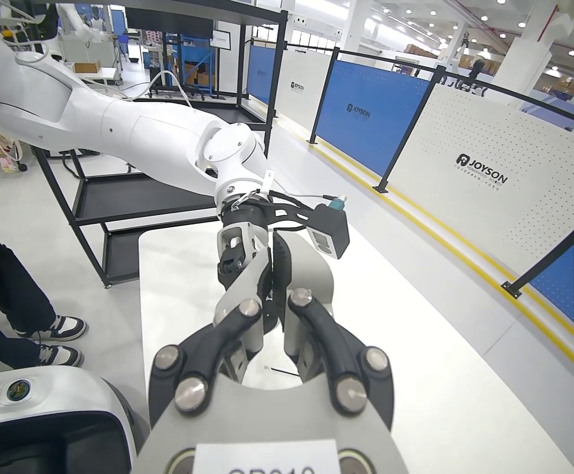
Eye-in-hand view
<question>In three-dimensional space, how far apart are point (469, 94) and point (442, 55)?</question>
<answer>About 3.27m.</answer>
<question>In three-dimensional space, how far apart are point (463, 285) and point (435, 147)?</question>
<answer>About 0.98m.</answer>
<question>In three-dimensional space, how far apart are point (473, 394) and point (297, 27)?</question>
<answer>About 5.23m.</answer>
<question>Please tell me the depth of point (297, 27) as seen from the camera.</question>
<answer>About 3.73m.</answer>
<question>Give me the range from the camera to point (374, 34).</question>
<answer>About 3.80m.</answer>
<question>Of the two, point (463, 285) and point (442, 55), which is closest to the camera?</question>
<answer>Point (463, 285).</answer>
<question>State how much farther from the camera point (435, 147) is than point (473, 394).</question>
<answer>About 1.15m.</answer>
